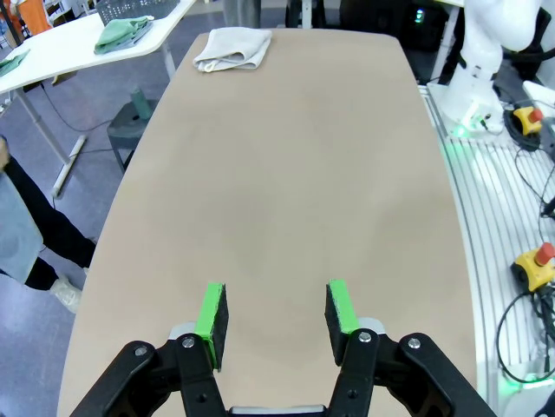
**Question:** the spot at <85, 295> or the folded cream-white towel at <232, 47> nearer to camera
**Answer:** The spot at <85, 295>.

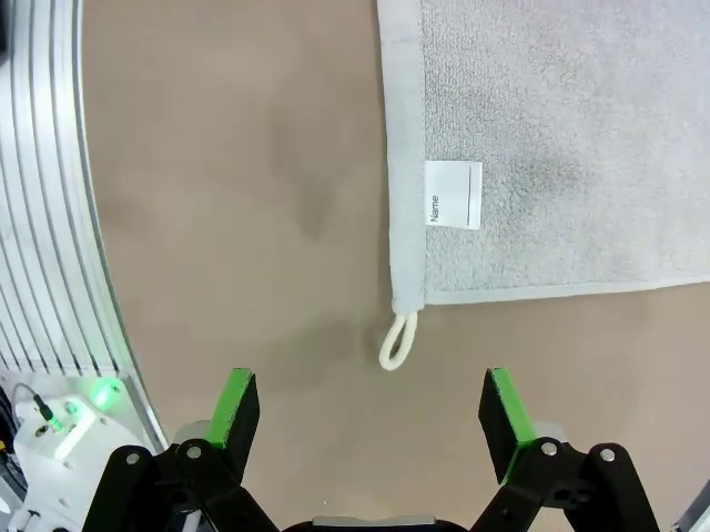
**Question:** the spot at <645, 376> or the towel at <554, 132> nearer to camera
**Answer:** The towel at <554, 132>.

